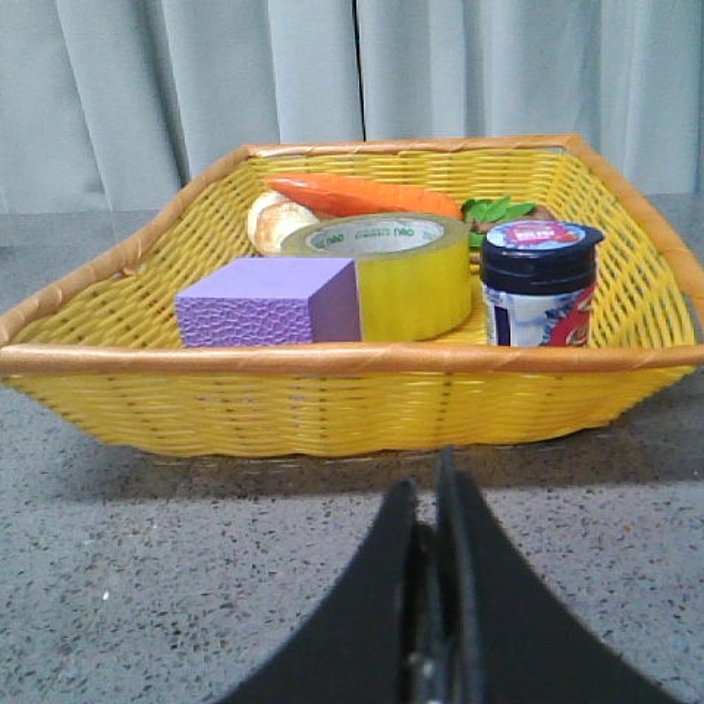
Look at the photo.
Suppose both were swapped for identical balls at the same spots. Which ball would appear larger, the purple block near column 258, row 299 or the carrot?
The purple block.
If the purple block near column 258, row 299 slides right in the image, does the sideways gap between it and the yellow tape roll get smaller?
Yes.
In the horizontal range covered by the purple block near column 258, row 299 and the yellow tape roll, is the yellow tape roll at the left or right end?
Right.
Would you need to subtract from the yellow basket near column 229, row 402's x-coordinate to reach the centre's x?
No.
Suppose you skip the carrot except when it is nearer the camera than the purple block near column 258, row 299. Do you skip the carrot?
Yes.
